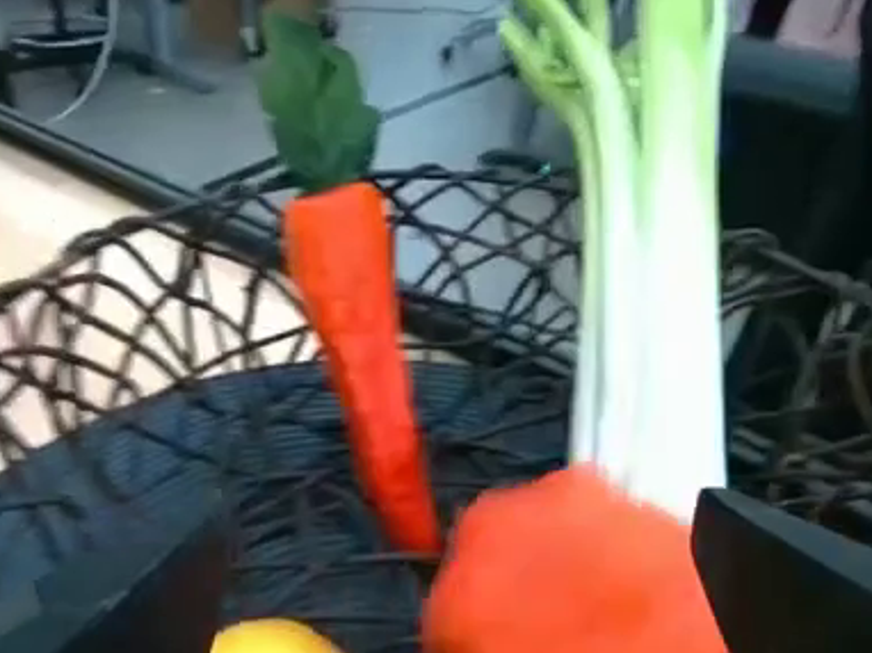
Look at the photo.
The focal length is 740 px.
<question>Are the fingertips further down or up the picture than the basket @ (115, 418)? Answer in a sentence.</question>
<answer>The fingertips are further down in the picture.</answer>
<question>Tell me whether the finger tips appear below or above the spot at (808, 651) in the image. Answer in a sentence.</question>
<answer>The finger tips appear above the spot at (808, 651) in the image.</answer>
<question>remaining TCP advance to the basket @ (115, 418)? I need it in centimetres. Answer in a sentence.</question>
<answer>For the fingertips to be even with the basket @ (115, 418), the arm must advance 21cm.</answer>
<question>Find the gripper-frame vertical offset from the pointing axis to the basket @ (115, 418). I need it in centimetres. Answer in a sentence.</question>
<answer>The up/down offset of the basket @ (115, 418) from the tool axis, in the gripper's frame, is 7cm down.</answer>
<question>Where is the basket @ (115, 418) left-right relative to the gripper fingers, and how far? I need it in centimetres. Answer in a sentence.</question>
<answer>Compared with the fingertips, the basket @ (115, 418) sits off to the side by 13cm to the left.</answer>
